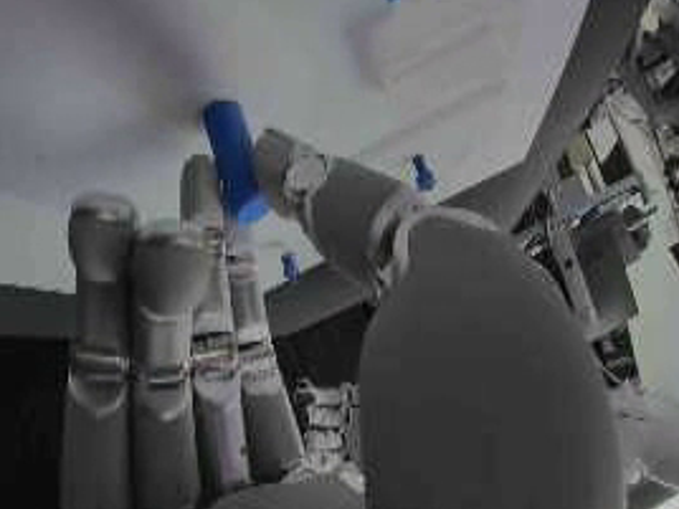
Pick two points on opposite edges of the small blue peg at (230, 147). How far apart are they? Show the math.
Physical size ≈ 4.5 cm
Edges: (219, 99), (249, 225)
Size in the image = √((249 - 219)² + (225 - 99)²) = 130 px
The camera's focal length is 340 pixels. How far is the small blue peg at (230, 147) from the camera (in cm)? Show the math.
Depth = focal length · physical size / size in the image = 340 · 4.5 / 130 = 11.8 cm
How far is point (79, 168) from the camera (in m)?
0.131
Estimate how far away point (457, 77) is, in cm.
17.0
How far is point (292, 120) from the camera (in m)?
0.166
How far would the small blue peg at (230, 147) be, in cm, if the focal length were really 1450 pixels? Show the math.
Depth = focal length · physical size / size in the image = 1450 · 4.5 / 130 = 50.2 cm
